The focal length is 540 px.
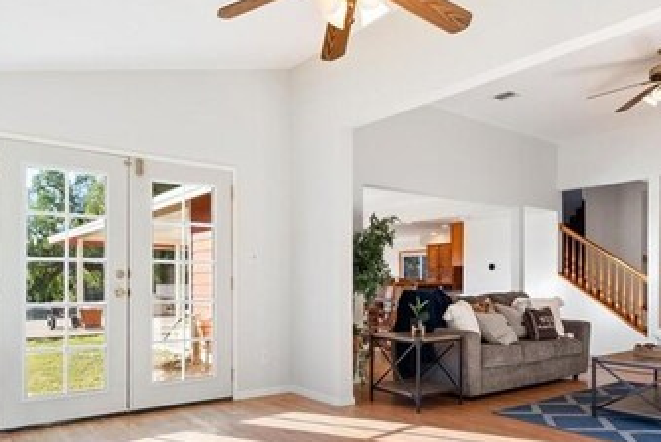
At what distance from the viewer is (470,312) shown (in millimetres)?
4808

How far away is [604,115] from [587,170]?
3.78ft

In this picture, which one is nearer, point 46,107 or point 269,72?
point 46,107

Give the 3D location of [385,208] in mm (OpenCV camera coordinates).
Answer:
(916, -168, 9440)

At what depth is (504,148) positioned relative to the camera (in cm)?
737

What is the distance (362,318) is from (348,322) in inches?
31.0

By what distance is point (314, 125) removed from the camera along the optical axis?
4.98 metres

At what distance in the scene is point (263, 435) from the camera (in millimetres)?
3583

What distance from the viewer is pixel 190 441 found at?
3.42m

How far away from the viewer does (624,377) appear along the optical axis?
5869 millimetres

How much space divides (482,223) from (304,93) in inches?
189

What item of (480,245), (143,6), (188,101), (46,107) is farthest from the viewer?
(480,245)

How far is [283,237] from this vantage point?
16.7 ft

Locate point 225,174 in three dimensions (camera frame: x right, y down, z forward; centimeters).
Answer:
(-94, -39, 480)

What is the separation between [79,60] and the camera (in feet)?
12.6

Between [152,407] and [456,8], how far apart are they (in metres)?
3.56

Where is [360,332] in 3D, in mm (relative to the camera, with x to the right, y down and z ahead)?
(264, 1063, 4991)

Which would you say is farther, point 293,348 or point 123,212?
point 293,348

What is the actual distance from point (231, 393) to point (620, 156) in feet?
19.5

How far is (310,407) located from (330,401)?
0.67ft

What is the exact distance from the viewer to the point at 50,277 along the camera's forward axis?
12.5 feet

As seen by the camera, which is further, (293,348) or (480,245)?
(480,245)

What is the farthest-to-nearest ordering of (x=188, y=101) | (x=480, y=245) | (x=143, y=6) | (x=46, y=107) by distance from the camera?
(x=480, y=245)
(x=188, y=101)
(x=46, y=107)
(x=143, y=6)
